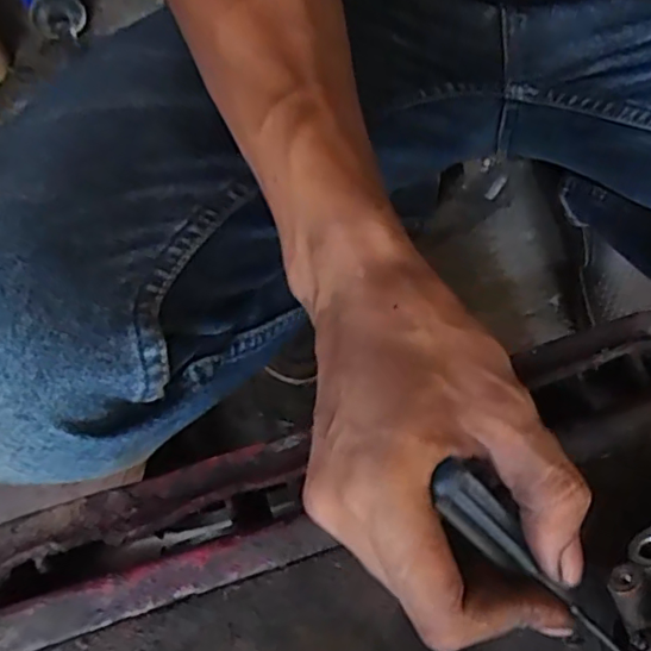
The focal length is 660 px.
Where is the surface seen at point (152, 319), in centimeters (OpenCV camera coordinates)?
(-6.5, 0.0, 26.7)

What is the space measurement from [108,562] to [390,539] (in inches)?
7.41

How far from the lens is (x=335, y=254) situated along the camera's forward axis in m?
0.252

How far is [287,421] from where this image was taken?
611 millimetres

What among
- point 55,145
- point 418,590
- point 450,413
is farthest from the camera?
point 55,145

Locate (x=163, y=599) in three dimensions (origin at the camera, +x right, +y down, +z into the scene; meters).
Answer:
(-0.073, 0.126, 0.296)

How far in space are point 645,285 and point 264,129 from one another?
41.6 cm

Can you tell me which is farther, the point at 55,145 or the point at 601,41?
the point at 601,41

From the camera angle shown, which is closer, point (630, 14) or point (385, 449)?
point (385, 449)

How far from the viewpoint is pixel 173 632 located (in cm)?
29.1

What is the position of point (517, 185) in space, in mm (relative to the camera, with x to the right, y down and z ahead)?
(192, -134, 664)

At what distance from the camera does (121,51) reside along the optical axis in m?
0.341

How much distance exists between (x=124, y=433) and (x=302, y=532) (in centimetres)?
9.0

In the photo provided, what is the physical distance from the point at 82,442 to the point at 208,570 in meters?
0.085

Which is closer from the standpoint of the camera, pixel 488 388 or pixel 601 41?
pixel 488 388

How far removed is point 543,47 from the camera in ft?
1.392

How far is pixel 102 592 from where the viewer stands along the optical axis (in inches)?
11.66

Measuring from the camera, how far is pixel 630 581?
208 millimetres

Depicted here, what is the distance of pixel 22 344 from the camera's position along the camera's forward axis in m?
0.238

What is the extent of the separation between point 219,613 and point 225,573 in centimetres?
1.8

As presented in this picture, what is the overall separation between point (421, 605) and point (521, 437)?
62mm

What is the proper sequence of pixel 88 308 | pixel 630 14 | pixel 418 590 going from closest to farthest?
1. pixel 418 590
2. pixel 88 308
3. pixel 630 14

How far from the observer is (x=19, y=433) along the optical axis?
25.0cm
